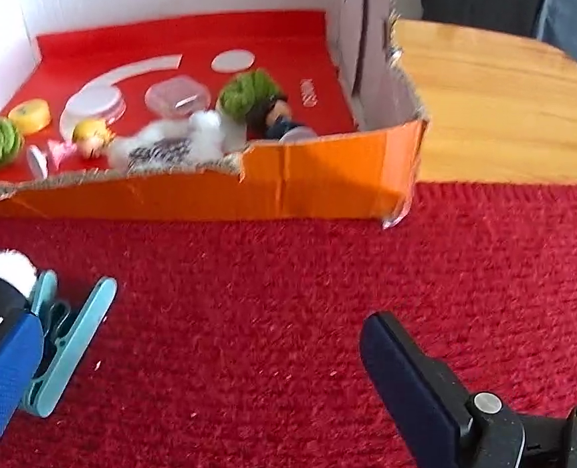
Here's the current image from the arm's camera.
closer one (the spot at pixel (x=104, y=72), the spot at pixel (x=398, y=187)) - The spot at pixel (x=398, y=187)
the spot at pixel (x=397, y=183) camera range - 0.17 m
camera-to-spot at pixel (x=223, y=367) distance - 0.14 m
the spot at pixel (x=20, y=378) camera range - 0.08 m
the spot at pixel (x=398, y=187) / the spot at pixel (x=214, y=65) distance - 0.19 m
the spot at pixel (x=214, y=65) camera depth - 0.29 m
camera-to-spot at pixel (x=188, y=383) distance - 0.14 m
